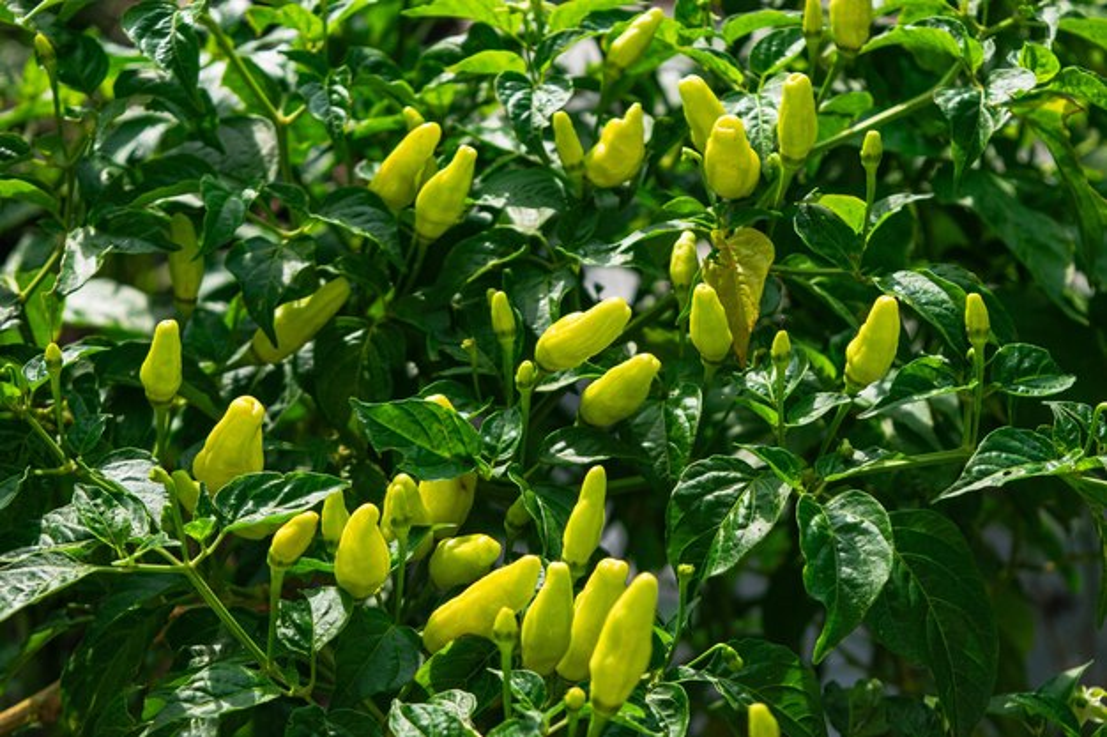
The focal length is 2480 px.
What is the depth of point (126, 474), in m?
0.826
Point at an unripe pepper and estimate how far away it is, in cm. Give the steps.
Position in the image: (625, 645)
Edge pixels: (602, 713), (648, 573)
Size in pixels = sqrt((648 - 602)**2 + (713 - 573)**2) = 147 px
Physical size ~ 4.3 cm
Depth = focal length * physical size / size in pixels = 2480 * 4.3 / 147 = 72.5 cm
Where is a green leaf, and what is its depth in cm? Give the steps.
Position in the image: (844, 559)
Edge pixels: (819, 661), (847, 492)
Size in pixels = sqrt((847 - 819)**2 + (661 - 492)**2) = 171 px
Physical size ~ 5.4 cm
Depth = focal length * physical size / size in pixels = 2480 * 5.4 / 171 = 78.3 cm
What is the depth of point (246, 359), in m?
0.977
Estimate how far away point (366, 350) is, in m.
0.937
